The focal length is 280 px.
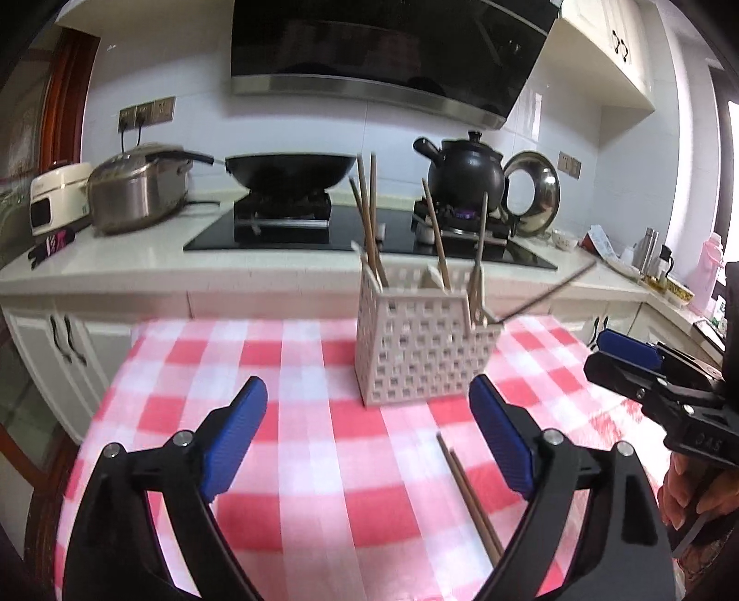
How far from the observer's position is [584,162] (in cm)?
98.2

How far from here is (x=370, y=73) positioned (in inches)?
24.61

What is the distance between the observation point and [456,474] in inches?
9.09

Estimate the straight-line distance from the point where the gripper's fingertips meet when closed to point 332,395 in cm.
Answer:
20.4

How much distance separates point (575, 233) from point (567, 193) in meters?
0.233

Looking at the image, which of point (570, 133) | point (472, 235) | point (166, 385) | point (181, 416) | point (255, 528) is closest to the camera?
point (255, 528)

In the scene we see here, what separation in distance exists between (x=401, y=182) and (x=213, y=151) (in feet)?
2.172

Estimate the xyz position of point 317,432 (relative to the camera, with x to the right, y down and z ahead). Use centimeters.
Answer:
(-5.2, 13.0, 26.7)

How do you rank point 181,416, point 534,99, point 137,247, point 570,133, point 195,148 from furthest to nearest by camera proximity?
point 570,133, point 534,99, point 195,148, point 137,247, point 181,416

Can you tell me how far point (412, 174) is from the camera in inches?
36.52

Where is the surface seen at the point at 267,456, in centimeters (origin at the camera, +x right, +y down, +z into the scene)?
(-9.6, 14.4, 23.1)

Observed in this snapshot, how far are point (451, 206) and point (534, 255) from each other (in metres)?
0.250

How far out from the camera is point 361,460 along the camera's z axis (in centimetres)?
24.5

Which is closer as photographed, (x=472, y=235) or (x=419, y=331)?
(x=419, y=331)

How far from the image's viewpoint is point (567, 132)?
901 millimetres

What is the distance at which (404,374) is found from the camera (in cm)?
28.5

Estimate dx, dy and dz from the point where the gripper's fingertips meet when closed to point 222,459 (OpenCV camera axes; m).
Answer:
(-0.046, 0.014, -0.058)

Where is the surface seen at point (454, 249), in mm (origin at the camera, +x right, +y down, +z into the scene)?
(177, -113, 563)

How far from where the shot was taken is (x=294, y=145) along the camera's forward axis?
802 millimetres

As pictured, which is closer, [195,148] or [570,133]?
[195,148]

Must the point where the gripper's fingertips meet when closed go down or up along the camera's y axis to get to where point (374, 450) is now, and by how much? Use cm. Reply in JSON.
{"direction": "down", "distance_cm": 10.9}

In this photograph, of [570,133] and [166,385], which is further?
[570,133]

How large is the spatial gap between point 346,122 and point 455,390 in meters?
0.862

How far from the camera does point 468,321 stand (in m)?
0.263

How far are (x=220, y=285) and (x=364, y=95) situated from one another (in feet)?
2.364

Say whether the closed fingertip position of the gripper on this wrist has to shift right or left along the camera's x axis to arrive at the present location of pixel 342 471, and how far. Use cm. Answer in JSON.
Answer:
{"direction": "left", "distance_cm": 2.4}

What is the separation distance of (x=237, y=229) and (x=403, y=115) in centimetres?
69.0
